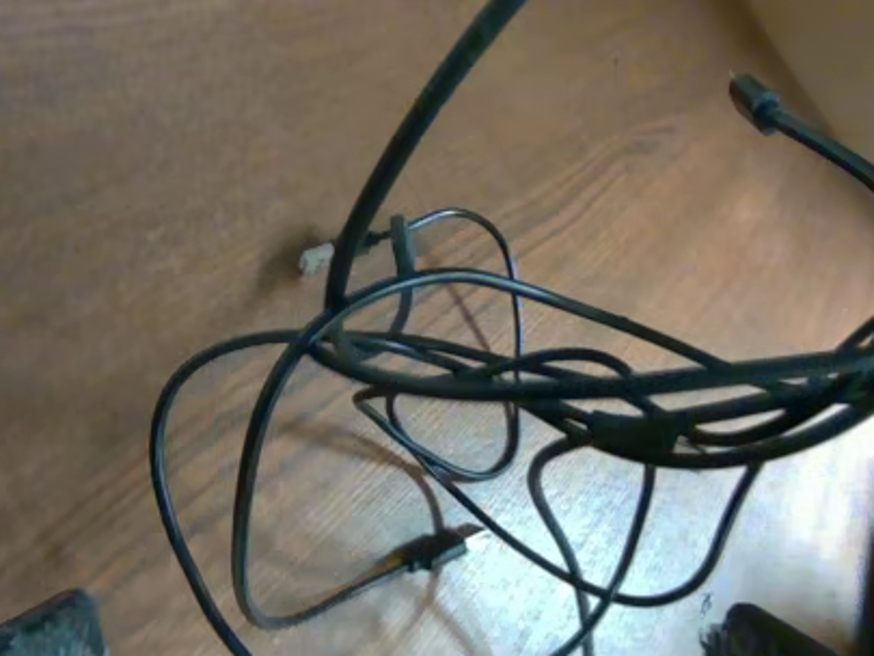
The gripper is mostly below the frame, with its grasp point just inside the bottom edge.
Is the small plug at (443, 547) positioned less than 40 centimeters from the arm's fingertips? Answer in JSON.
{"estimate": true}
